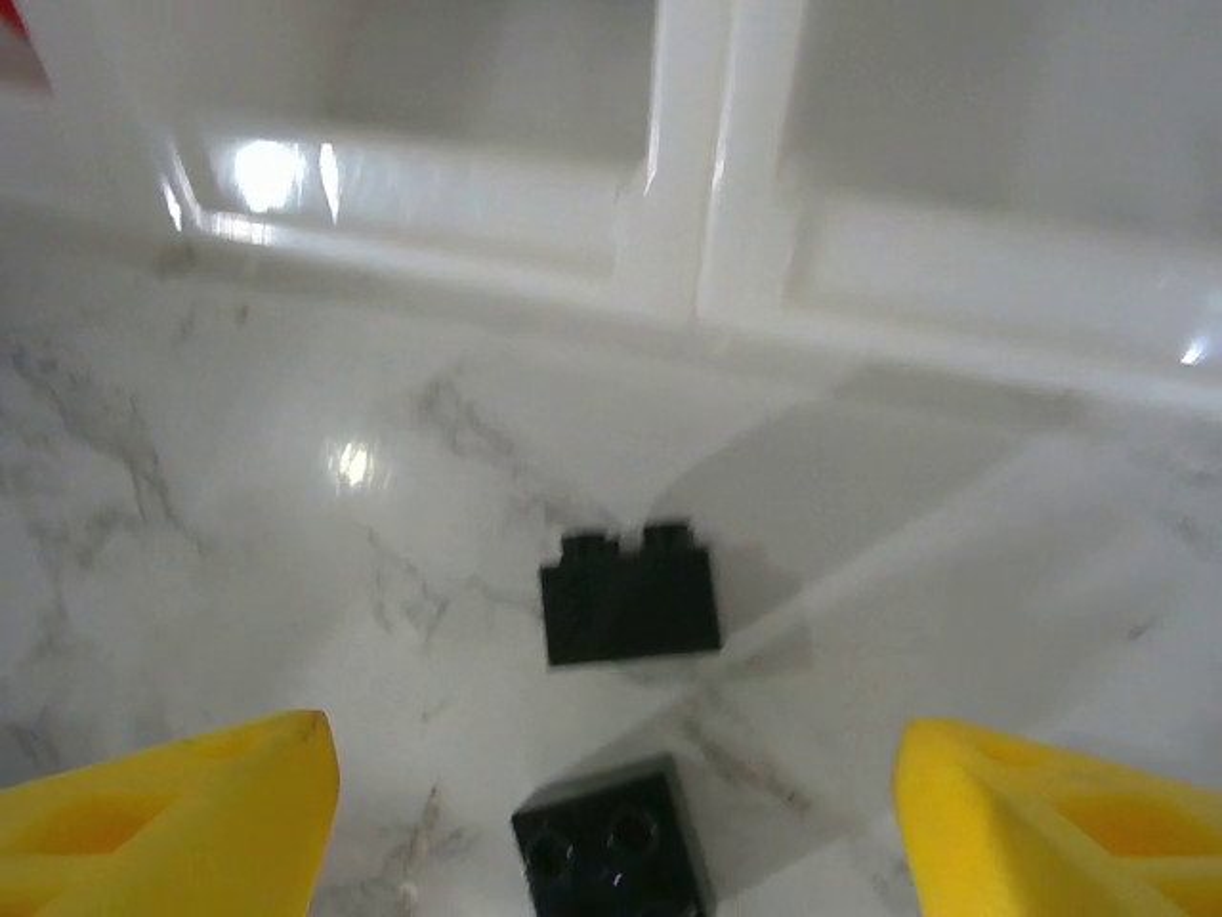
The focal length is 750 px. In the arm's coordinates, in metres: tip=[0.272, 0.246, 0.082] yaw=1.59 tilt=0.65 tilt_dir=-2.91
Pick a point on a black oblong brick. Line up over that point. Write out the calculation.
Black oblong brick: pixel (631, 598)
Going straight down, the gripper lands at: (669, 699)
Gap right in the picture ~ -0.004 m
Gap up in the picture ~ 0.020 m
Picture right, in the arm's axes = (cos(yaw), sin(yaw)) = (cos(1.59), sin(1.59)) = (-0.019, 1.000)
Picture up, in the arm's axes = (-sin(yaw), cos(yaw)) = (-1.000, -0.019)
Move = gap right * picture right + gap up * picture up = -0.004 * (-0.019, 1.000) + 0.020 * (-1.000, -0.019) = (-0.020, -0.004) m
New position = tip + move = (0.272, 0.246) + (-0.020, -0.004) = (0.252, 0.242) m
Length of the move = sqrt((-0.020)**2 + (-0.004)**2) = 0.02040 m
Lined up to begin with (within 0.02 m)? 0.02040 >= 0.02, so no
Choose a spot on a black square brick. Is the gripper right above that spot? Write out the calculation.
Black square brick: pixel (608, 831)
Going straight down, the gripper lands at: (669, 699)
Gap right in the picture ~ -0.009 m
Gap up in the picture ~ -0.022 m
Picture right, in the arm's axes = (cos(yaw), sin(yaw)) = (cos(1.59), sin(1.59)) = (-0.019, 1.000)
Picture up, in the arm's axes = (-sin(yaw), cos(yaw)) = (-1.000, -0.019)
Move = gap right * picture right + gap up * picture up = -0.009 * (-0.019, 1.000) + (-0.022) * (-1.000, -0.019) = (0.022, -0.009) m
New position = tip + move = (0.272, 0.246) + (0.022, -0.009) = (0.294, 0.237) m
Length of the move = sqrt(0.022**2 + (-0.009)**2) = 0.024 m
Lined up (within 0.02 m)? 0.024 >= 0.02, so no
